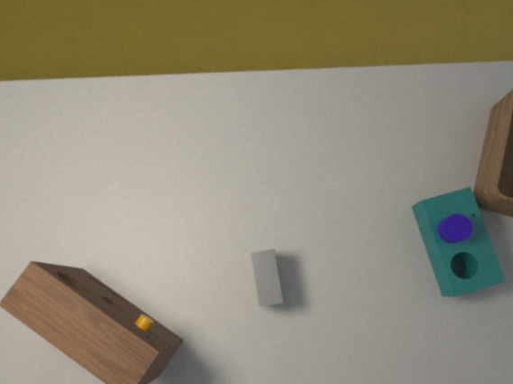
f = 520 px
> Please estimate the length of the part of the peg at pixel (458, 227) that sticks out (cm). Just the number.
2.7
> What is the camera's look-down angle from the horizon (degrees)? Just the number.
78
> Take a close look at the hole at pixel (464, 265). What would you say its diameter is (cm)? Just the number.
3.4
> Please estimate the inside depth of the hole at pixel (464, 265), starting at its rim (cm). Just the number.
4.0
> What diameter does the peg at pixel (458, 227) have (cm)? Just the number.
3.4
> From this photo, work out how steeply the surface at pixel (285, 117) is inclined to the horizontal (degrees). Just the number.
0
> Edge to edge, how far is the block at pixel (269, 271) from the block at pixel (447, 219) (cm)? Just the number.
19.6
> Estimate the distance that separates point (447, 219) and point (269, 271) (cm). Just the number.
22.5
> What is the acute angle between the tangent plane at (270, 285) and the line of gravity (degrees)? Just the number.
90
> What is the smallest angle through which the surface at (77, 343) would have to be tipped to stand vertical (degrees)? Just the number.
90
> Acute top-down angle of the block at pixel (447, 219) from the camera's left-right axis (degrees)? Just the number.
75
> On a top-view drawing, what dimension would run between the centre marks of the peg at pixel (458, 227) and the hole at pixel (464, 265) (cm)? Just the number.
4.6
